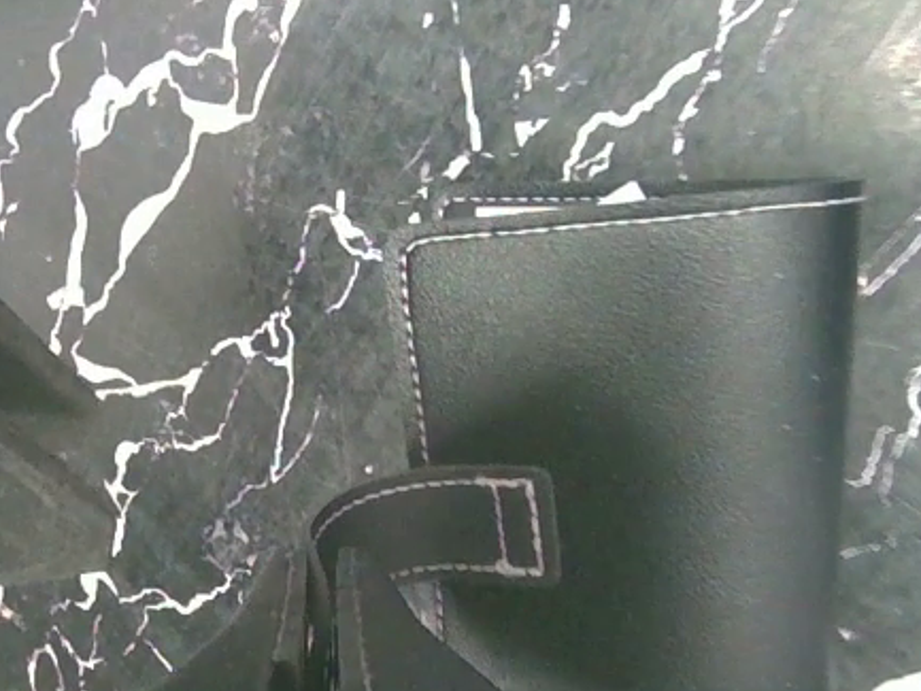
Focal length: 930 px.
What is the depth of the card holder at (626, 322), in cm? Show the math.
Real size ≈ 7.1 cm
Opposite edges: (411, 446), (843, 436)
Size in pixels = √((843 - 411)² + (446 - 436)²) = 432 px
Distance = focal length · real size / size in pixels = 930 · 7.1 / 432 = 15.3 cm
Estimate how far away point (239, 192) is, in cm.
20.8
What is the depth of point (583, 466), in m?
0.157
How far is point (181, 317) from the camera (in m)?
0.225
